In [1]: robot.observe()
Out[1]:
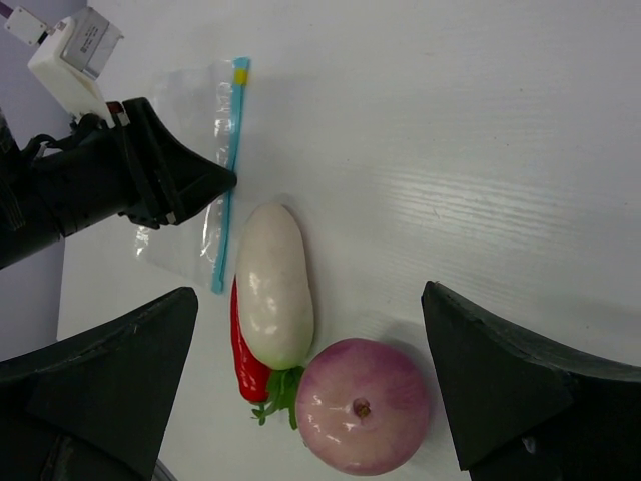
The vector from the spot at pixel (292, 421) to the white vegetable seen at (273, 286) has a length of 10.6 cm.
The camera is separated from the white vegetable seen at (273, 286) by 28.2 cm.
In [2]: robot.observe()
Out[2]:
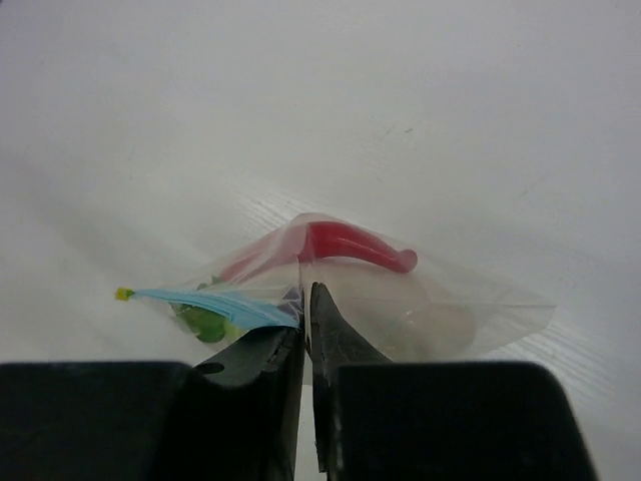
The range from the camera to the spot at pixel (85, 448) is 3.0 cm.
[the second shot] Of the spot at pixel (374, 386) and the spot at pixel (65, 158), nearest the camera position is the spot at pixel (374, 386).
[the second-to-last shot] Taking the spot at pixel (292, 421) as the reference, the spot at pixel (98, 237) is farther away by 30.0 cm.
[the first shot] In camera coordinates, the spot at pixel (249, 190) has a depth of 36.9 cm.
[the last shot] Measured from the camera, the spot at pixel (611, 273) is 28.1 cm away.
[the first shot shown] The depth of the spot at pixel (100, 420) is 8.6 cm.
